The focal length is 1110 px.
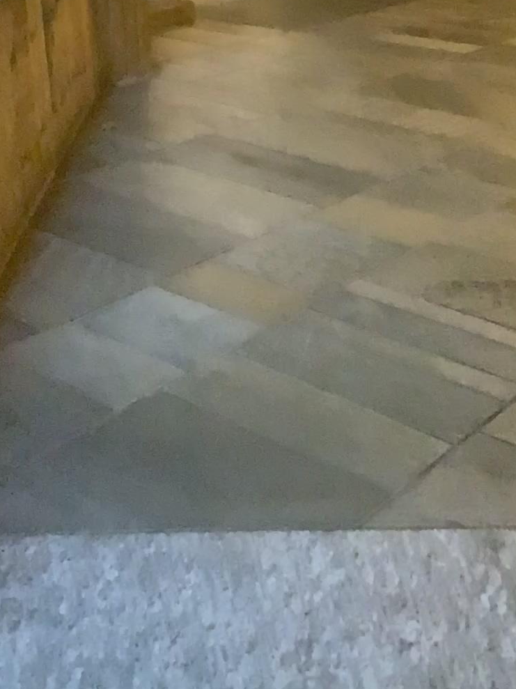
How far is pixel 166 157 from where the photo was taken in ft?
9.21

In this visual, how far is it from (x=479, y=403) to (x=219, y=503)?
469 millimetres

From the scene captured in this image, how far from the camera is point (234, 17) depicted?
14.6 feet

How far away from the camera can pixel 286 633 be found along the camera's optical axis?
4.20ft

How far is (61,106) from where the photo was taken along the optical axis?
281cm

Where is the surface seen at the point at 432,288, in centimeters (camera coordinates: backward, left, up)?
(-210, -33, 11)

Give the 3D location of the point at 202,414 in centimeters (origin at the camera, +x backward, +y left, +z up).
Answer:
(-171, 8, -11)

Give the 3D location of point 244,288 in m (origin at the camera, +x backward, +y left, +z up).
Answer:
(-2.11, 0.03, 0.11)

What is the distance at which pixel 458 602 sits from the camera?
52.2 inches

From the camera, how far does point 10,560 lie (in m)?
1.41

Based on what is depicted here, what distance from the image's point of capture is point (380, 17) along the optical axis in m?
4.60

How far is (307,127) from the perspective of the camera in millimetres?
3058

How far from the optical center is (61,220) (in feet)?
7.99

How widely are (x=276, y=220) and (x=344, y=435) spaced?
2.83 ft

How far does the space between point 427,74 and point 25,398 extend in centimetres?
231
